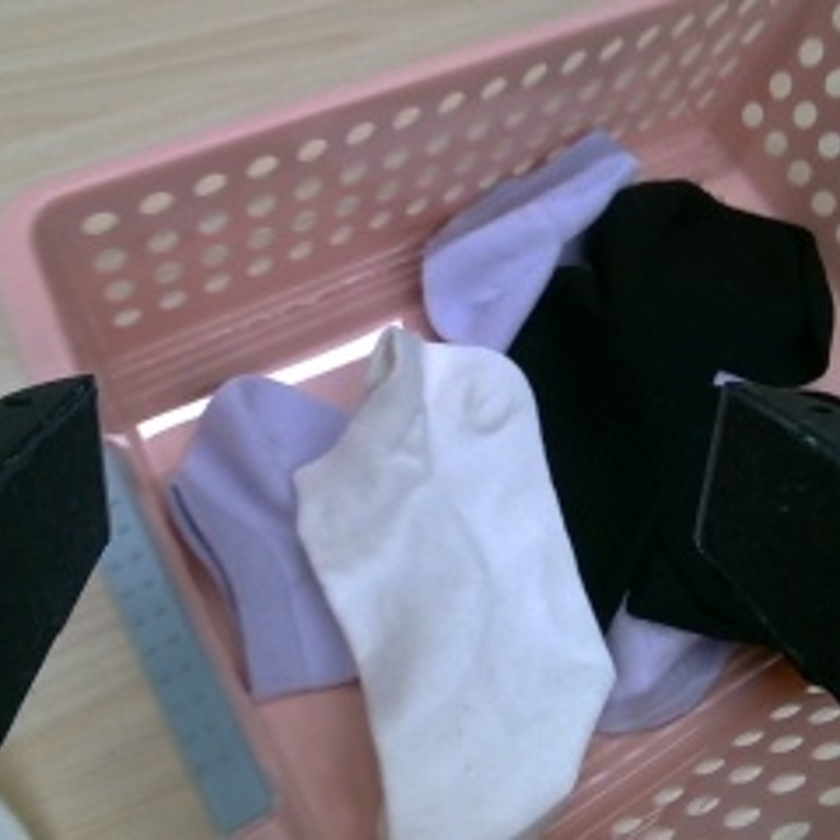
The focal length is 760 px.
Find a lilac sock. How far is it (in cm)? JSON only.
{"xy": [267, 428], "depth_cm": 23.7}
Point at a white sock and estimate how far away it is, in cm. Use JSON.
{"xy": [428, 509], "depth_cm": 22.7}
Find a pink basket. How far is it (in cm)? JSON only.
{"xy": [211, 257], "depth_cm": 22.9}
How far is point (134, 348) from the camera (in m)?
0.246
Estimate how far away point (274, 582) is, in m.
0.225
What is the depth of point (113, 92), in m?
0.290
